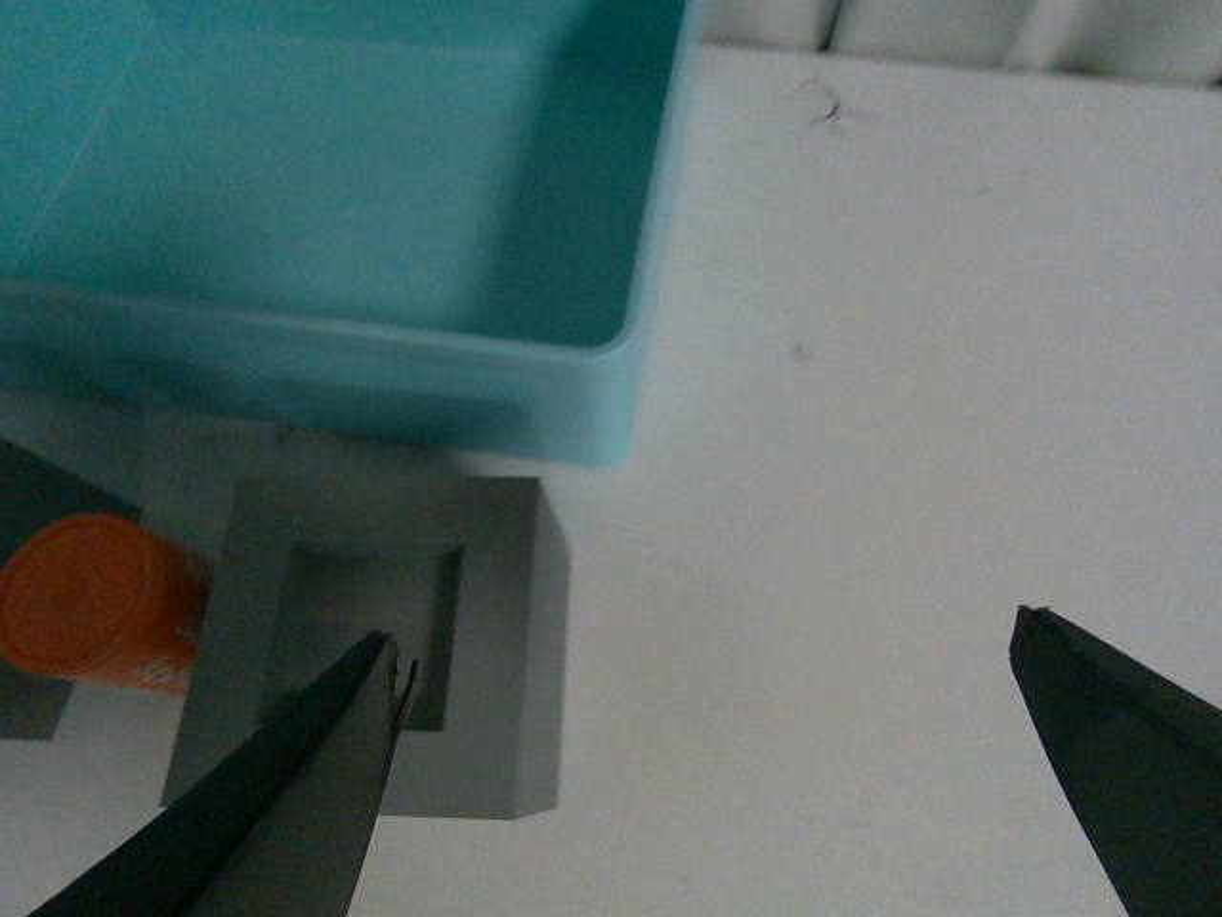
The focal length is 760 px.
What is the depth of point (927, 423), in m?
0.306
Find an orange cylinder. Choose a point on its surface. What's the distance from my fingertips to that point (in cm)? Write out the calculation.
Where the fingertips would meet: at (671, 638), depth ~ 10.0 cm
Orange cylinder: at (104, 600), depth ~ 20.9 cm
Forward = object depth - fingertip depth = 20.9 - 10.0 = 10.9 cm
Right of the fingertips ~ -14.9 cm
Down from the fingertips ~ 1.4 cm
Total distance = sqrt(forward**2 + right**2 + down**2) = sqrt(10.9**2 + (-14.9)**2 + 1.4**2) = 18.5 cm
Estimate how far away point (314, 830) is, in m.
0.078
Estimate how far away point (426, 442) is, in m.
0.305
